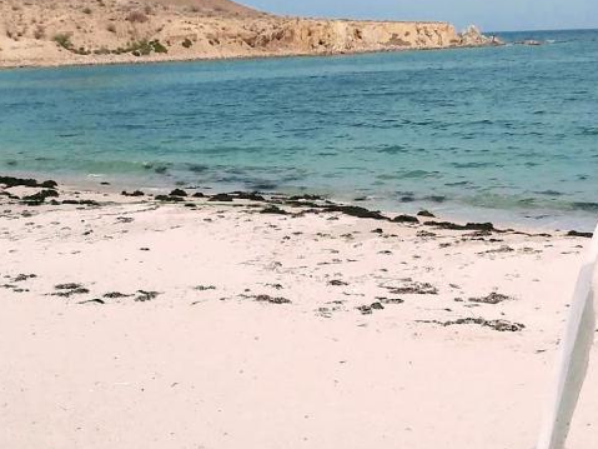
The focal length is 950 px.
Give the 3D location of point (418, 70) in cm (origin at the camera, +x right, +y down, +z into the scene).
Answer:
(762, -994, 6407)

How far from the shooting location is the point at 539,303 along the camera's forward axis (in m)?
9.26

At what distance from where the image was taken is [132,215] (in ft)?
45.6

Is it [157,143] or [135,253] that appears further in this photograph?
[157,143]

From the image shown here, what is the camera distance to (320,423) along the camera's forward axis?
5997 millimetres

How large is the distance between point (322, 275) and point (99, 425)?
4794mm

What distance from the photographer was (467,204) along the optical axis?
1615 centimetres

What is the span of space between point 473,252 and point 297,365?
4.95m

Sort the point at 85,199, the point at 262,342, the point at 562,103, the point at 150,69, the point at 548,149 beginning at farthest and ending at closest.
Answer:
the point at 150,69 → the point at 562,103 → the point at 548,149 → the point at 85,199 → the point at 262,342

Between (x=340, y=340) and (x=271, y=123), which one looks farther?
(x=271, y=123)

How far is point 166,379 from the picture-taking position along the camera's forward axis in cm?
667

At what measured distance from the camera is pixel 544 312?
354 inches

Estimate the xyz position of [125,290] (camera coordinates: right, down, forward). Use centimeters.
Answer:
(-174, 66, 934)

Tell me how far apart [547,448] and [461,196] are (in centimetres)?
1219

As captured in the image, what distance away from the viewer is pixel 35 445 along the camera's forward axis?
17.8 ft

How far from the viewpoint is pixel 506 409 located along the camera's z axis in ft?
21.1

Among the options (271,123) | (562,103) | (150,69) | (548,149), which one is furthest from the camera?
(150,69)

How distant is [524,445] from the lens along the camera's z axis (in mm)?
5806

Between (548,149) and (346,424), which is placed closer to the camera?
(346,424)

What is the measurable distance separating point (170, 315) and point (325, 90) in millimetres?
37528

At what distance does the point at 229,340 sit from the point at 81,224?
617cm

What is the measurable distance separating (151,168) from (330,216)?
7.62 metres

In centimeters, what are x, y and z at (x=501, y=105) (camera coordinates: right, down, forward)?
(706, -416, 3515)
